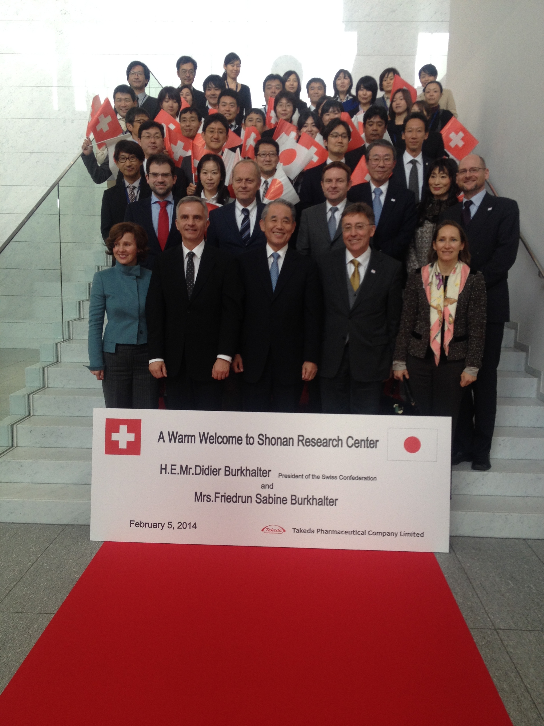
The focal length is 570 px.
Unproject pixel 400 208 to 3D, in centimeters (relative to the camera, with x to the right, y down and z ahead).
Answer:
(80, -96, 354)

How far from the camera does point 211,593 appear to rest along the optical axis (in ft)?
7.57

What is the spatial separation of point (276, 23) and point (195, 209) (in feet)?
24.4

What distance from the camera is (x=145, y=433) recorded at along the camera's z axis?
2.68 meters

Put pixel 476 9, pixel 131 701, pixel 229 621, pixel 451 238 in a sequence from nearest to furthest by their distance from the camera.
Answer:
pixel 131 701, pixel 229 621, pixel 451 238, pixel 476 9

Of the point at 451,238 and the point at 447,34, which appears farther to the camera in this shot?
the point at 447,34

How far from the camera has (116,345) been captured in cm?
313

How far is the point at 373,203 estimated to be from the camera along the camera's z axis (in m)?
3.66

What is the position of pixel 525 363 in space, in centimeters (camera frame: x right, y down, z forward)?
(194, 0, 437)

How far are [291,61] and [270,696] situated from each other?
933cm

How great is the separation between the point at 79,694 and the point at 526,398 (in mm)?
3476

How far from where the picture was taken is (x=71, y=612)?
87.0 inches

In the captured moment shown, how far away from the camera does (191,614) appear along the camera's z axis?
216 cm

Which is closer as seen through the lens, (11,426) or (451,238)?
(451,238)

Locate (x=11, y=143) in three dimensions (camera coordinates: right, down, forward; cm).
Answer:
(-400, -337, 873)

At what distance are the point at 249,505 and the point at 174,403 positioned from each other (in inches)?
31.1

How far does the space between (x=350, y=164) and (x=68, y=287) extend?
2.47m

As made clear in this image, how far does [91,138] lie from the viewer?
5.03m

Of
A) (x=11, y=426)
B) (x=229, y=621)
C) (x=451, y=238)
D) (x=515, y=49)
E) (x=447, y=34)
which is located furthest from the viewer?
(x=447, y=34)

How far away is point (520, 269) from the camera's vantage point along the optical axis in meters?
4.82

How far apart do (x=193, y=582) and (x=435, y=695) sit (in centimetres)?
104

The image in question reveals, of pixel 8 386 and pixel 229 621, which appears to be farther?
pixel 8 386

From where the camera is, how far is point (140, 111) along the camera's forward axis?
5023mm
